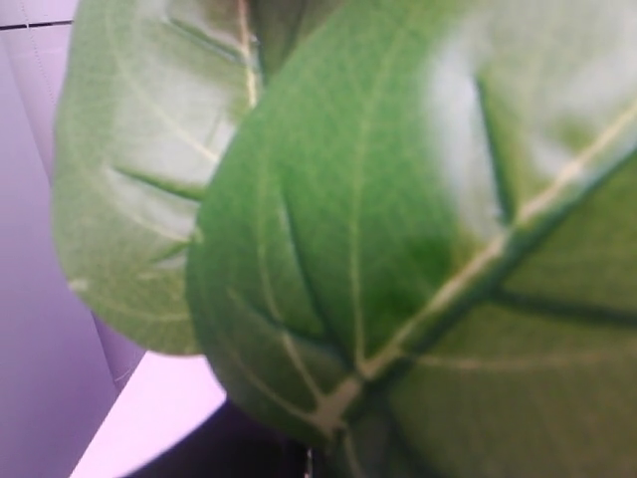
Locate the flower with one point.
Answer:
(398, 250)

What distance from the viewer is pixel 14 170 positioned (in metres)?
0.755

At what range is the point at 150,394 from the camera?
1.725ft

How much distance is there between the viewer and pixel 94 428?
2.921 ft

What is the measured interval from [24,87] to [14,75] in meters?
0.024

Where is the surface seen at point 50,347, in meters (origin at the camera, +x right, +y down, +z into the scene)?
(-0.431, 0.211, 0.802)

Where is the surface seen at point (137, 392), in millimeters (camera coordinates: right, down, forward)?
(-192, 189, 532)

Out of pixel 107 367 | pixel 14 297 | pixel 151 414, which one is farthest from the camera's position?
pixel 107 367

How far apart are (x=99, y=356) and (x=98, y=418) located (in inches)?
4.34

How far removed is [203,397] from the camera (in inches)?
20.12

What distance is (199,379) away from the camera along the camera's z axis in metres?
0.538

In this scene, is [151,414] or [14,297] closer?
[151,414]

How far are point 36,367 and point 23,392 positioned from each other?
41 millimetres

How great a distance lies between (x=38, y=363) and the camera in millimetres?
773

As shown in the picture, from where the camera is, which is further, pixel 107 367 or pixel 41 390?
pixel 107 367

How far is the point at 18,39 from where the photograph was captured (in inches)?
30.95

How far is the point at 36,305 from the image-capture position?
2.557 ft

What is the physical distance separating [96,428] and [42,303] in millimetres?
267
